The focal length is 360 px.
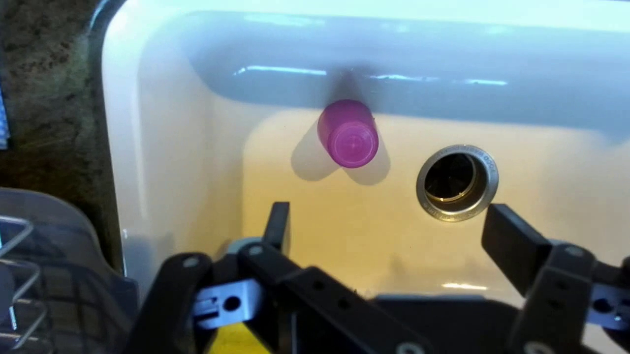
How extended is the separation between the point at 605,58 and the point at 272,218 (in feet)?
1.469

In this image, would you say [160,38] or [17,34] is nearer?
[17,34]

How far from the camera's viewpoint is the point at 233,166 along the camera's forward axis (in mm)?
484

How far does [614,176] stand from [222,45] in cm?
54.1

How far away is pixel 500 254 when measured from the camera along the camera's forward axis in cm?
14.6

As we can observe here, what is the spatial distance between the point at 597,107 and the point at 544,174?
0.339 feet

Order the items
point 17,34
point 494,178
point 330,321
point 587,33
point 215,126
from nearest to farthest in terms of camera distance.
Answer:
point 330,321, point 17,34, point 587,33, point 215,126, point 494,178

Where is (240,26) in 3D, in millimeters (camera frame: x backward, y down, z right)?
(-391, -165, -82)

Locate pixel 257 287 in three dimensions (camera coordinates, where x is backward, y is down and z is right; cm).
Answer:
(-11.0, 3.3, -1.8)

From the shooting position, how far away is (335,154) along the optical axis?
0.404 meters

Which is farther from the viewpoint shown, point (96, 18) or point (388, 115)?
point (388, 115)

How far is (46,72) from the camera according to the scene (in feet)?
0.806

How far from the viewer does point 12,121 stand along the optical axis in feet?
0.838

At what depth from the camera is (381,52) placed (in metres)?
0.428

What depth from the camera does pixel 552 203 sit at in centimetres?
51.2

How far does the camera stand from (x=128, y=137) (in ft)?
0.955

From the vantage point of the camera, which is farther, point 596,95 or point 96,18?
point 596,95

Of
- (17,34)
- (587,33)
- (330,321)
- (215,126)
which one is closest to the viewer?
(330,321)

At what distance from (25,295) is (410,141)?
428 mm

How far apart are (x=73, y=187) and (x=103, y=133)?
0.046 meters

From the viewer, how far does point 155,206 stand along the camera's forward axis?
0.333 meters

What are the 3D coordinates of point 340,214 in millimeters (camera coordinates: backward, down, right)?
(-520, 52, 34)

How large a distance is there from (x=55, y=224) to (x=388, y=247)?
41.5 centimetres
